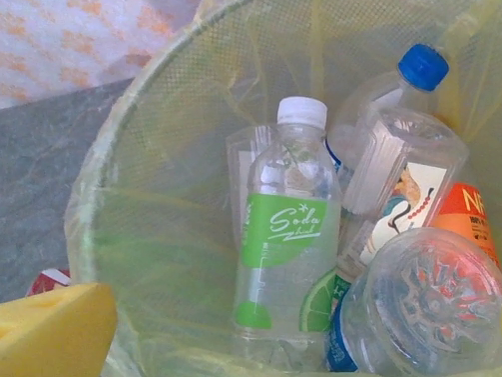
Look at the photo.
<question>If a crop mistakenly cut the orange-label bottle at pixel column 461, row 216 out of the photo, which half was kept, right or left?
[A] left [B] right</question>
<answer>[A]</answer>
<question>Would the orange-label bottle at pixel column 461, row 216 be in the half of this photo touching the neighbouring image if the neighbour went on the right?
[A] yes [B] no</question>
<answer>[A]</answer>
